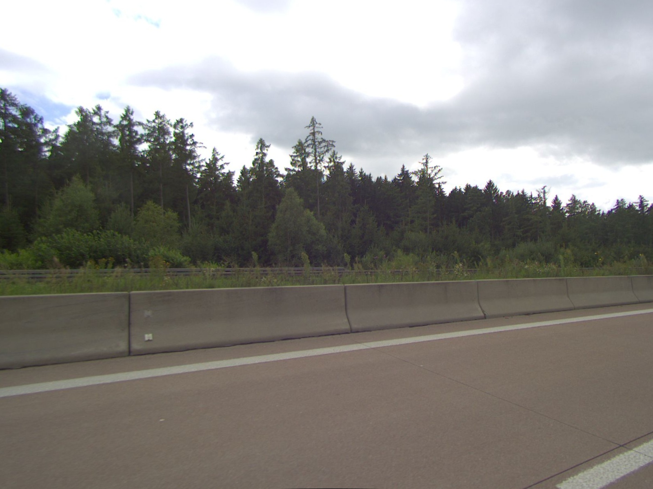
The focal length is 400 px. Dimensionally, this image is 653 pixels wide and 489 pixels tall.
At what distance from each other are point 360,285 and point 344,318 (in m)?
0.69

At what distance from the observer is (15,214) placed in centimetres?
4920

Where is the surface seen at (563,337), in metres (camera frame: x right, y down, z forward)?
(4.11, 1.55, 6.89)

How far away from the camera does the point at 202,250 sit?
130ft

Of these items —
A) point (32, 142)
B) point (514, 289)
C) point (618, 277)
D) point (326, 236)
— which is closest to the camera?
point (514, 289)

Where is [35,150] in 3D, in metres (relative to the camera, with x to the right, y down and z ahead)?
(-49.85, -15.53, 69.96)

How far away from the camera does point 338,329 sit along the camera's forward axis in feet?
22.8

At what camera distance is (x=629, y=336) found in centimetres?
694

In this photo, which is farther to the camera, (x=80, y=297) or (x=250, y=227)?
(x=250, y=227)

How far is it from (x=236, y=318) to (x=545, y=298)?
8053 mm

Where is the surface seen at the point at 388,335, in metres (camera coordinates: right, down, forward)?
(1.05, 1.48, 6.77)

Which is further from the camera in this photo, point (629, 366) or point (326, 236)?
point (326, 236)

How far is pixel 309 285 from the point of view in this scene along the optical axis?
698cm

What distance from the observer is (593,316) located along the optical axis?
29.5 ft

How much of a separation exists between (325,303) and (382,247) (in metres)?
45.5

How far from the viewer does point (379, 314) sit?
7.53 m

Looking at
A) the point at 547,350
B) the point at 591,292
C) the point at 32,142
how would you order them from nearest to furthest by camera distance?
the point at 547,350 < the point at 591,292 < the point at 32,142

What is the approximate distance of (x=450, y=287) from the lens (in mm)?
8640

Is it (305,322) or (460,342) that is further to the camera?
(305,322)

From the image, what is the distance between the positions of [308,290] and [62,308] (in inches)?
139

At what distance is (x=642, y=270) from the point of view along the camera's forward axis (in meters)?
13.6

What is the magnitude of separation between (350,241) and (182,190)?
140 ft

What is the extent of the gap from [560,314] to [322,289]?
589cm
